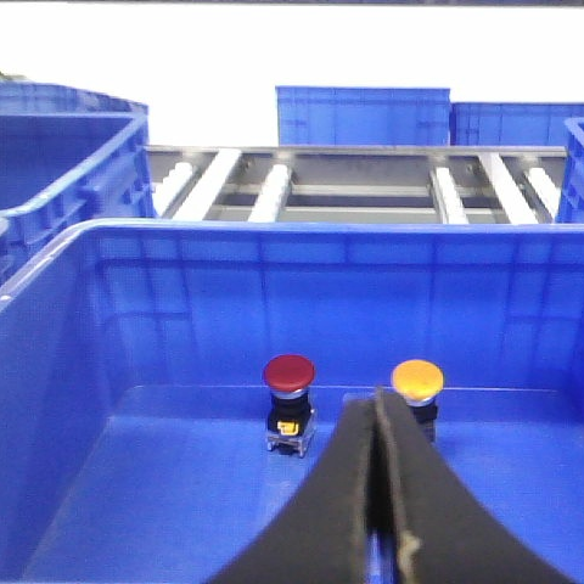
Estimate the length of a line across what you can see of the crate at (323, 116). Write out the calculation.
Actual size ≈ 39.0 cm
Opposite edges: (278, 115), (447, 117)
Size in the image = √((447 - 278)² + (117 - 115)²) = 169 px
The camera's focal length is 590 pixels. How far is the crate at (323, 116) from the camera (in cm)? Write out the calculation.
Distance = focal length × actual size / size in the image = 590 × 39.0 / 169 = 136.2 cm
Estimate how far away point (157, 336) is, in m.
0.506
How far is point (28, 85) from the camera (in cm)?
139.8
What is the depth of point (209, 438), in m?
0.479
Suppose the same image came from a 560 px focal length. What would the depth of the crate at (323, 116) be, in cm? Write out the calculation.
Distance = focal length × actual size / size in the image = 560 × 39.0 / 169 = 129.2 cm
